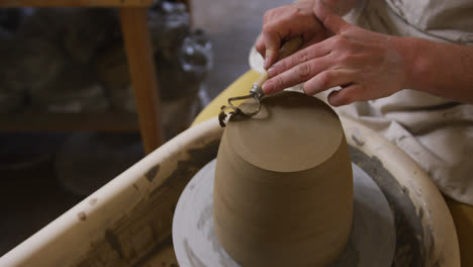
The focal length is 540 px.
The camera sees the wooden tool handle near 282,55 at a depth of 627 mm.
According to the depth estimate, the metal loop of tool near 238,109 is 552 mm from the camera.
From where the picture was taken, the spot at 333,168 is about 528 mm away.
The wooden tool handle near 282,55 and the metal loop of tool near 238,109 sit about 114 mm from each other.
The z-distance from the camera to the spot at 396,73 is 569 mm.
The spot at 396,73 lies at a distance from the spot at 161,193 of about 330 mm.
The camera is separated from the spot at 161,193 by 700 mm.
